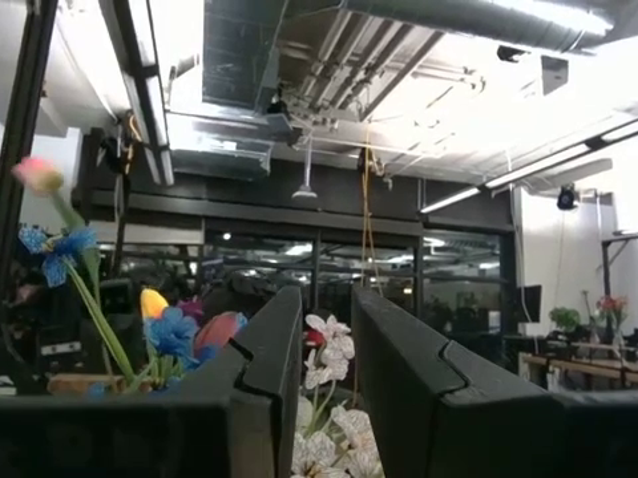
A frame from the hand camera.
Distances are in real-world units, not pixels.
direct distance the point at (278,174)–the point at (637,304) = 3.91 metres.
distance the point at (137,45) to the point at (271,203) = 2.87 metres.
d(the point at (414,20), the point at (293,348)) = 2.33 metres.
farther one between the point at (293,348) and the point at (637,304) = The point at (637,304).
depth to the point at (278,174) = 5.08 metres.
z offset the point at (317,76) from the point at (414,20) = 1.26 metres.
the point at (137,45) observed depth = 2.23 metres.
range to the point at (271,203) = 5.00 metres.
